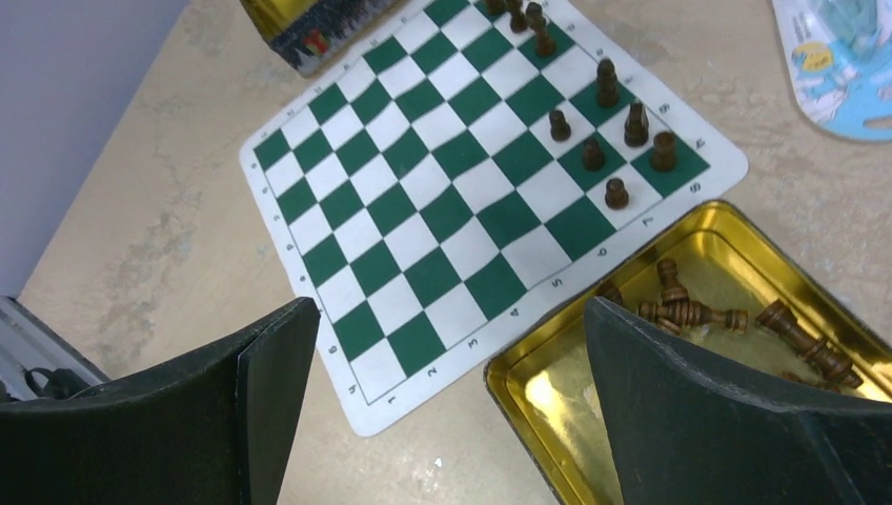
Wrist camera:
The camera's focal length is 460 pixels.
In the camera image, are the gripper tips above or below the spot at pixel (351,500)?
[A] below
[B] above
B
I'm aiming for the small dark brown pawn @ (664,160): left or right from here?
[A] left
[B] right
B
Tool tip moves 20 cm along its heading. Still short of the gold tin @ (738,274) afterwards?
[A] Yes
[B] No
B
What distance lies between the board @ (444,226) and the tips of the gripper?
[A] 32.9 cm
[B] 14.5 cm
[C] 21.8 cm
C
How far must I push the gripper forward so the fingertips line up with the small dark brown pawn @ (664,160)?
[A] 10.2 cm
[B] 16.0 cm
B
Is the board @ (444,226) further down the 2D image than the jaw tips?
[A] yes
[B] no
B
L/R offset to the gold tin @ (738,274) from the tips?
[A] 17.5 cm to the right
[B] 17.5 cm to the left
A
